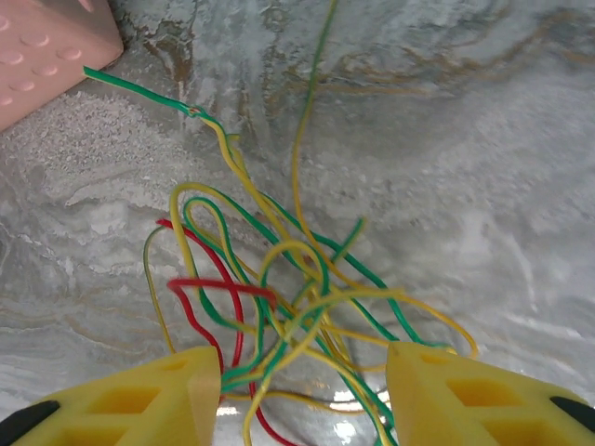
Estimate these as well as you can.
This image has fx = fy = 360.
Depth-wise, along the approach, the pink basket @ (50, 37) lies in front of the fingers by 3.5 in.
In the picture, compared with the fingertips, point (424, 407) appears lower.
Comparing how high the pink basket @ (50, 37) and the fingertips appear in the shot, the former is higher.
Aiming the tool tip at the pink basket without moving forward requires 3.8 in left and 3.1 in up.
